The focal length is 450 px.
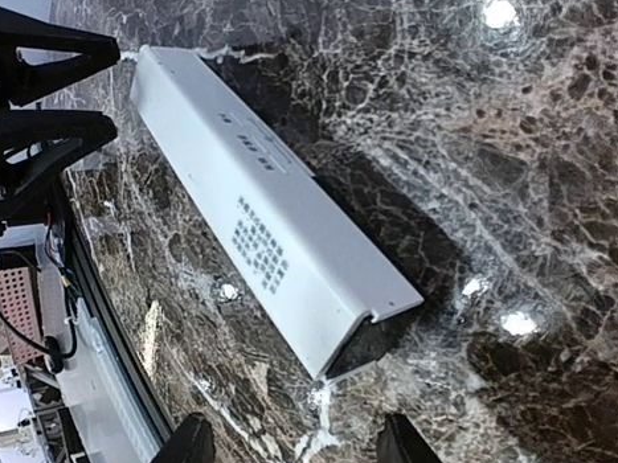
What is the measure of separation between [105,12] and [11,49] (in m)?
0.143

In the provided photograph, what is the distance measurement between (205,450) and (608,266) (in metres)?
0.092

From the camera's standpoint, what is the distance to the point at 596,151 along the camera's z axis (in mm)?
77

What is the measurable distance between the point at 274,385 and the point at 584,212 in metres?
0.134

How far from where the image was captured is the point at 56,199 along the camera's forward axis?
45.4 cm

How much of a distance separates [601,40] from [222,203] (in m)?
0.109

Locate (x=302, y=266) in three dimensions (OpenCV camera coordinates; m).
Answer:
(-0.002, 0.008, 0.108)

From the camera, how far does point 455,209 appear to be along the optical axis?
10.4 centimetres

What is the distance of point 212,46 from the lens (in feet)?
0.581

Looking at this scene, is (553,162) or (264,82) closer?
(553,162)

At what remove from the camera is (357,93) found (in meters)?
0.122

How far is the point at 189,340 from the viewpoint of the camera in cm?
23.2

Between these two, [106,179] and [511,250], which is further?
[106,179]

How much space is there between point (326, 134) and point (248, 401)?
0.125 m

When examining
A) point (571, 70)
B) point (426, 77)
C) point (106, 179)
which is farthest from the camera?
point (106, 179)

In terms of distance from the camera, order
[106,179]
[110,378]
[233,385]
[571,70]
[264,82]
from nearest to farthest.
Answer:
[571,70] → [264,82] → [233,385] → [106,179] → [110,378]

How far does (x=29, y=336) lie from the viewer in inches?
34.02

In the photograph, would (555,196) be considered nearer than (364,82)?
Yes

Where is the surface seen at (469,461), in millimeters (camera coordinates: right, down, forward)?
(44, 63, 108)

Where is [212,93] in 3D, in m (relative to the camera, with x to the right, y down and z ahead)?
(-0.035, -0.050, 0.156)

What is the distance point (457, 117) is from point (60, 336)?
698mm

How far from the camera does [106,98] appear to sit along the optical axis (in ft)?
0.986

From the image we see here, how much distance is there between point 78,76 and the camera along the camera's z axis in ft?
0.641
